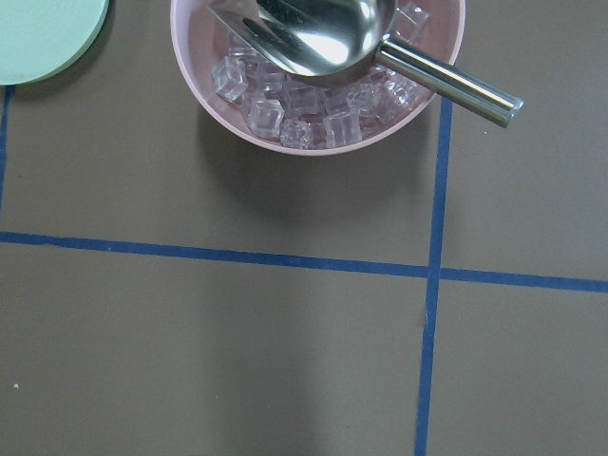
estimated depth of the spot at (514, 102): 0.266m
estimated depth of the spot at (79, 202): 0.406m
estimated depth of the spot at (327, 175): 0.393m
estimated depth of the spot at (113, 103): 0.408m
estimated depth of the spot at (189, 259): 0.398m
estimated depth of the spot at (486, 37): 0.391m
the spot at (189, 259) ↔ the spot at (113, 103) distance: 0.163m
